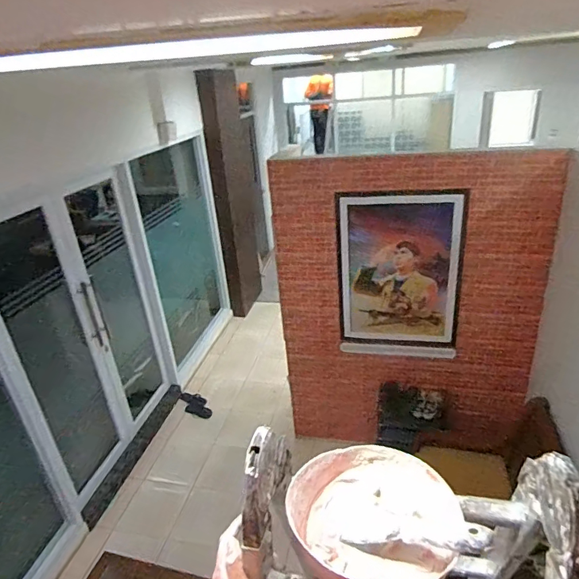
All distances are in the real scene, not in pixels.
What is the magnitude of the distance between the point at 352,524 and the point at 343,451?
9.9cm

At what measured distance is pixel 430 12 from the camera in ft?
1.064

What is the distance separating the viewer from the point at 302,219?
2.860m

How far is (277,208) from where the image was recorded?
9.283 ft

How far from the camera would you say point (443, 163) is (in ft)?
8.257

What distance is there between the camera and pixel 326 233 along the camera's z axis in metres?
2.906

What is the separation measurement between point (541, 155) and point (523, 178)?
0.149 m

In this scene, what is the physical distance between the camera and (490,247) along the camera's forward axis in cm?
260.6

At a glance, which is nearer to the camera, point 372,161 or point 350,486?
point 350,486

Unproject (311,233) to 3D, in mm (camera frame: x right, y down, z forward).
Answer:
(147, -377, 2916)

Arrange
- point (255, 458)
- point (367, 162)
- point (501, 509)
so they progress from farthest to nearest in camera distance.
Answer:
point (367, 162) > point (501, 509) > point (255, 458)

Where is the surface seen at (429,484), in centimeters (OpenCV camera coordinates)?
(19.4, 27.0, 60.8)

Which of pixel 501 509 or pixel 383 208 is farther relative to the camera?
pixel 383 208

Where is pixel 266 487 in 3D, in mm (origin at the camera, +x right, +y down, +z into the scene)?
(-29, 248, 551)

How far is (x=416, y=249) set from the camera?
109.17 inches

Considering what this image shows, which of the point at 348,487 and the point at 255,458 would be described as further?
the point at 348,487

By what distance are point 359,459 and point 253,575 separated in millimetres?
222

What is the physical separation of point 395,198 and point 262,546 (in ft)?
7.961

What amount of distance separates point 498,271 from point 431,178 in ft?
2.321

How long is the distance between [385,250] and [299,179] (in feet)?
2.368

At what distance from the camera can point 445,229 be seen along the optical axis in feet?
8.761

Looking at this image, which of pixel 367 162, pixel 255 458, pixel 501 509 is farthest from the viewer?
pixel 367 162

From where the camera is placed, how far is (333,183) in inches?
107.42
